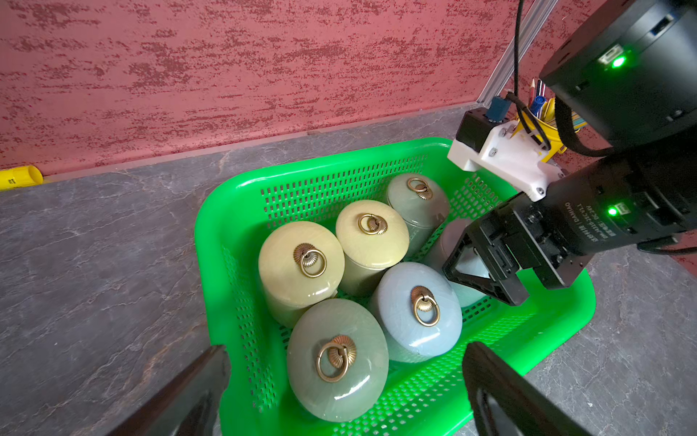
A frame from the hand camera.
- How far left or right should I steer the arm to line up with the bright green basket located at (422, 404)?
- 6.0cm to the right.
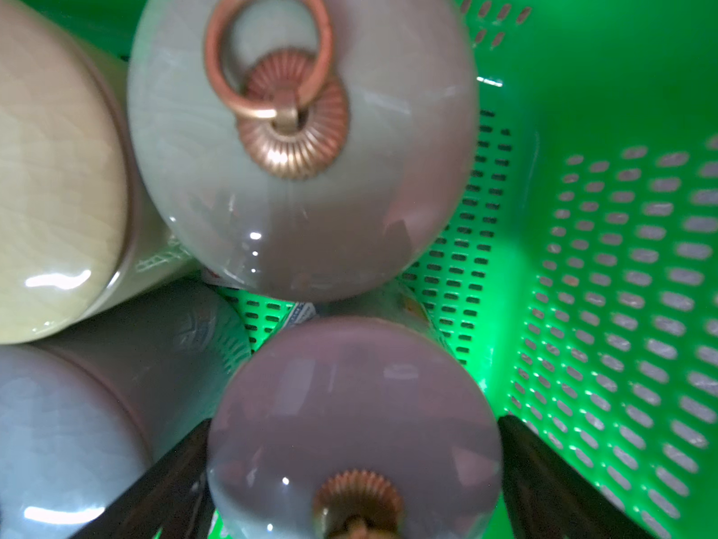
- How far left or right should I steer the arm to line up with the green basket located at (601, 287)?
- 9.1cm to the right.
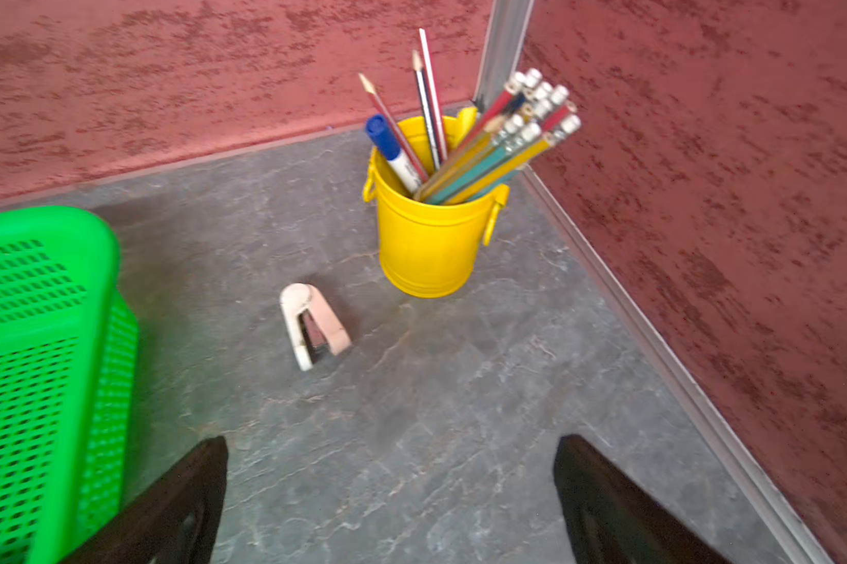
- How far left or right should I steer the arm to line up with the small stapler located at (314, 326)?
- 6.0cm to the left.
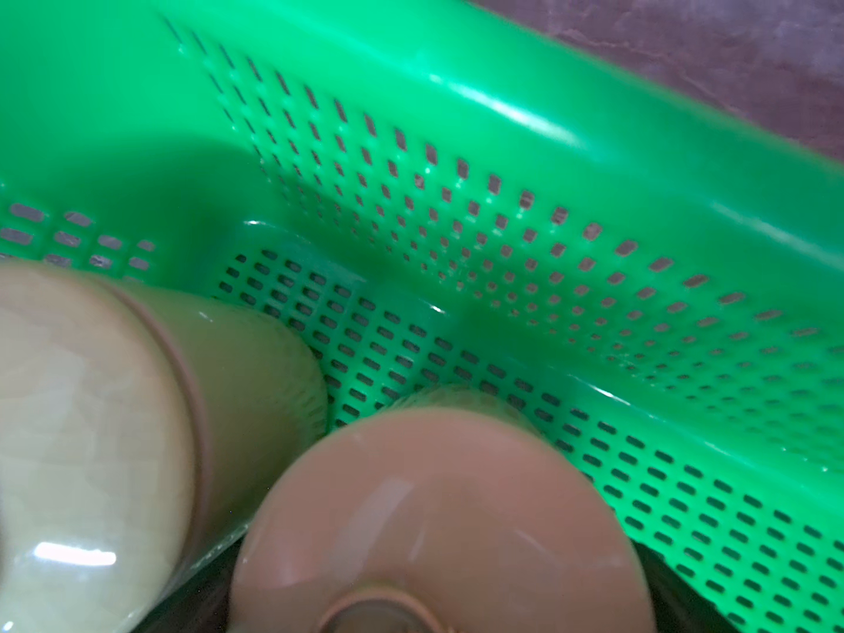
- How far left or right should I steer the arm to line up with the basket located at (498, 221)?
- 1.5cm to the right.
